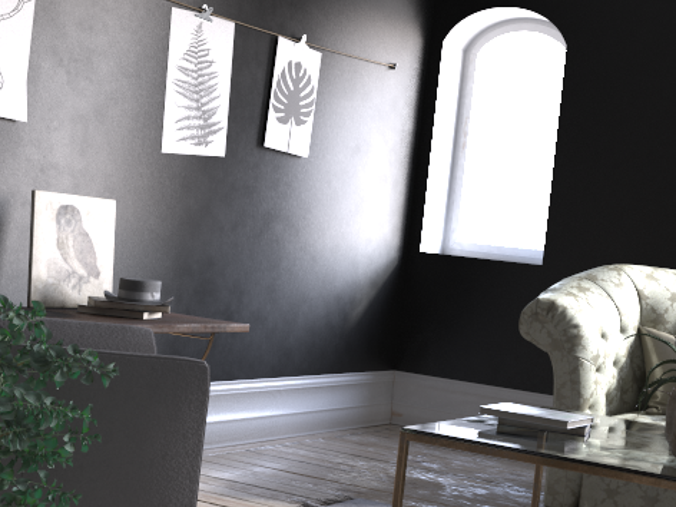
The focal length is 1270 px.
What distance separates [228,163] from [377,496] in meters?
1.83

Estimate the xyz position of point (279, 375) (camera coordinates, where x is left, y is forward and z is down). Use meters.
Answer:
(0.31, 6.88, 0.66)

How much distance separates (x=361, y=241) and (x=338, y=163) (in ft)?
1.76

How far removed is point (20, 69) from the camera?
5.16m

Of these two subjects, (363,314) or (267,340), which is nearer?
(267,340)

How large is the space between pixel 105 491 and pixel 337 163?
4564 mm

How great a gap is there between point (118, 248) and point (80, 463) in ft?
10.1

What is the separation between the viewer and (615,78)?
7.25 meters

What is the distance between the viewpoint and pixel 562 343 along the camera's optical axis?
5.58 metres

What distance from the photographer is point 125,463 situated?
108 inches

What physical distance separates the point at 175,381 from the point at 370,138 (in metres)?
4.78

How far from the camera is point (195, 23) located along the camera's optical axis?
19.7ft

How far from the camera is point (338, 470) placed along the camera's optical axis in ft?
20.0

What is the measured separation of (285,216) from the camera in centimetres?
678

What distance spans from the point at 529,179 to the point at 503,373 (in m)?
1.24

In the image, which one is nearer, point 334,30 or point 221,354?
point 221,354

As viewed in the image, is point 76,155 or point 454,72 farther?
point 454,72

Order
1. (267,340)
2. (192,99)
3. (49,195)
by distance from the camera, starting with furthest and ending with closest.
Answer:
1. (267,340)
2. (192,99)
3. (49,195)

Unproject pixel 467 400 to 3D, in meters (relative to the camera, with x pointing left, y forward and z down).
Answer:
(-0.78, 7.63, 0.89)

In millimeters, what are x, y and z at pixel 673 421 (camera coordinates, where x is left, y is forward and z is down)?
(-981, 3635, 493)

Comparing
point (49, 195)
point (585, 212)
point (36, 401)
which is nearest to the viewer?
point (36, 401)

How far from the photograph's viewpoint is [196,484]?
9.16 feet

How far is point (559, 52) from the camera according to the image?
781 centimetres
